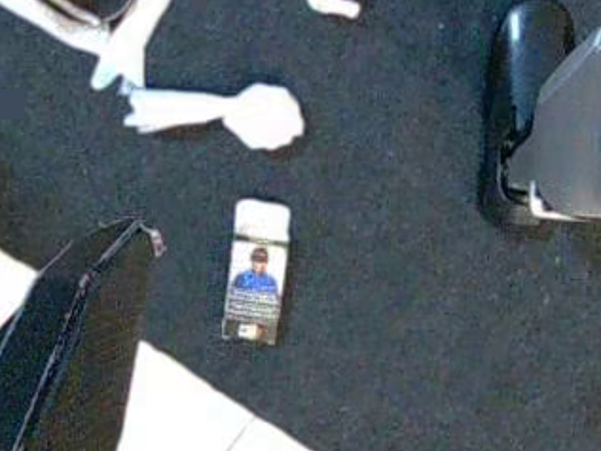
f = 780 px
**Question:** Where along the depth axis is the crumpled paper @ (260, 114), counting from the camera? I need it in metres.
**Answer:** 0.607 meters

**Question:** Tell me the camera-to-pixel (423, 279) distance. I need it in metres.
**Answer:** 0.673 meters

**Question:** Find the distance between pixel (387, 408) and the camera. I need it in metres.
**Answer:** 0.712 meters

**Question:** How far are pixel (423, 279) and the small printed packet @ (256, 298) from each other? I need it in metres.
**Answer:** 0.146 meters

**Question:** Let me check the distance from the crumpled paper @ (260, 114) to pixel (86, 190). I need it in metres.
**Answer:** 0.171 meters

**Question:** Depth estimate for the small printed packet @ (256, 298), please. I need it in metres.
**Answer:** 0.662 meters

